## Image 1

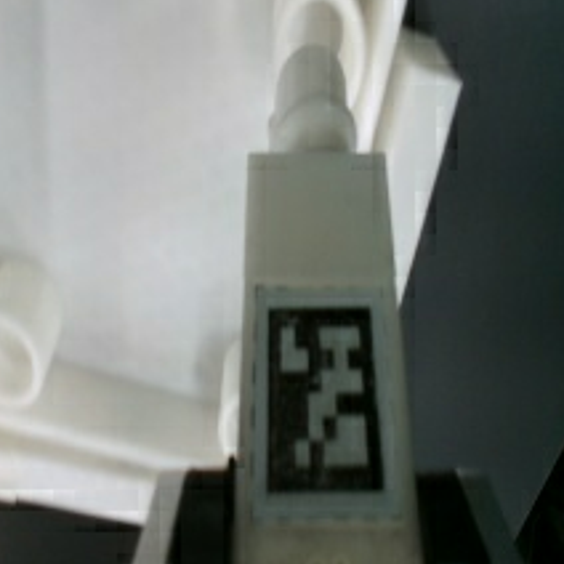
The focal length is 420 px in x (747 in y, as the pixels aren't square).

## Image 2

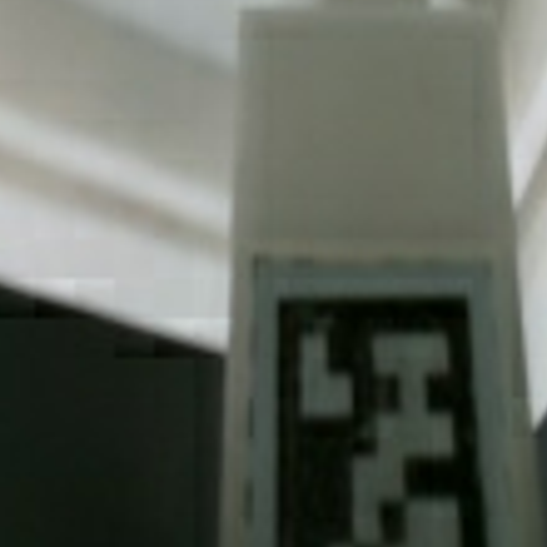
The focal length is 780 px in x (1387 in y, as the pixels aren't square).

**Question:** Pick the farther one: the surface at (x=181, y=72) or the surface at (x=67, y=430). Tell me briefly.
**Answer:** The surface at (x=67, y=430), it's more distant.

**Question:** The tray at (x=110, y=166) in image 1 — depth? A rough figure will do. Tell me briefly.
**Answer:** Approximately 19 cm.

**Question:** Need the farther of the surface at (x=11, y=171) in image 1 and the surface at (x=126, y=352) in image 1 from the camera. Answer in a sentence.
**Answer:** The surface at (x=126, y=352) in image 1 is the more distant one.

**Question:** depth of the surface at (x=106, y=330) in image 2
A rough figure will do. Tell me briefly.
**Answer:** The depth is 25 cm.

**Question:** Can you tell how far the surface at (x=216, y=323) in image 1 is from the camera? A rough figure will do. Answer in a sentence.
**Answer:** The camera is 22 cm from the surface at (x=216, y=323) in image 1.

